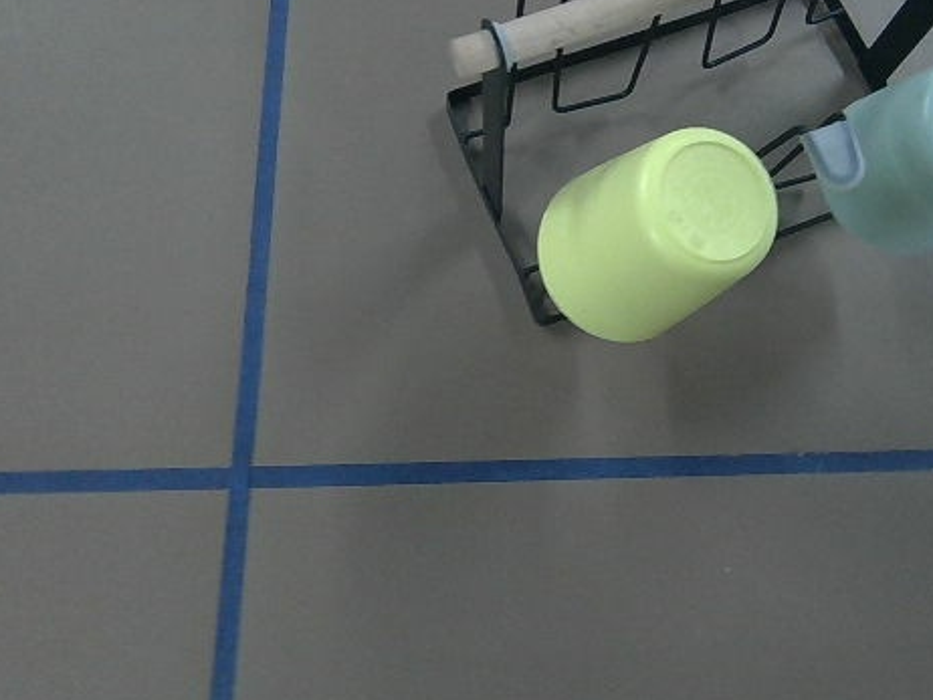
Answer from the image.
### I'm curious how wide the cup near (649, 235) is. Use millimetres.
63 mm.

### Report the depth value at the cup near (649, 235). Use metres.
0.320 m.

